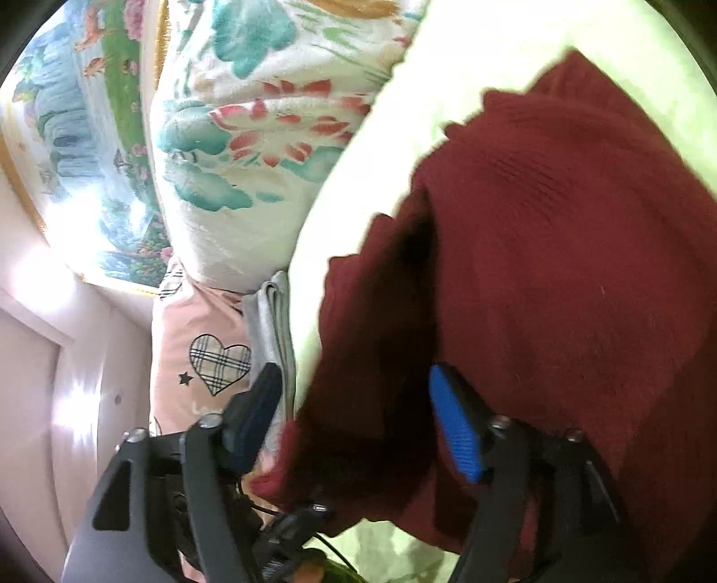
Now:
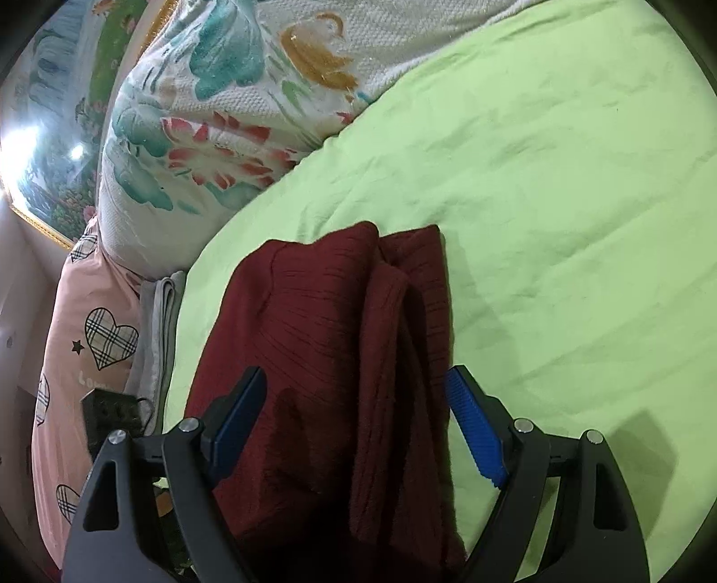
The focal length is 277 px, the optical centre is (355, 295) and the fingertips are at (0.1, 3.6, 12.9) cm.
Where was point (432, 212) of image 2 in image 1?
[558, 48]
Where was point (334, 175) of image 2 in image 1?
[421, 94]
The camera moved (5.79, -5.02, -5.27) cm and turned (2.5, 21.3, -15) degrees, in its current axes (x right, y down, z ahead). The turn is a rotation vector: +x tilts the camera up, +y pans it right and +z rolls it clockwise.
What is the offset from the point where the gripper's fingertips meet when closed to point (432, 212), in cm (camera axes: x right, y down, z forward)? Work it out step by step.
Same point in image 1: (558, 48)
Lens distortion: too large to triangulate
Estimated depth: about 17.0 cm
Right of the camera: about 5.0 cm
Down from the camera: about -5.4 cm
From the fingertips = (right, down, depth) - fingertips = (5.0, -5.4, 17.0) - (0.1, 3.6, 12.9) = (4.9, -9.0, 4.1) cm
Between the fingers? no
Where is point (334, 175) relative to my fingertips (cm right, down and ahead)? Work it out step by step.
Same point in image 1: (421, 94)
Lens distortion: too large to triangulate
Estimated depth: about 27.5 cm
Right of the camera: about -2.1 cm
Down from the camera: about -12.8 cm
From the fingertips = (right, down, depth) - fingertips = (-2.1, -12.8, 27.5) - (0.1, 3.6, 12.9) = (-2.2, -16.4, 14.6) cm
Between the fingers? no
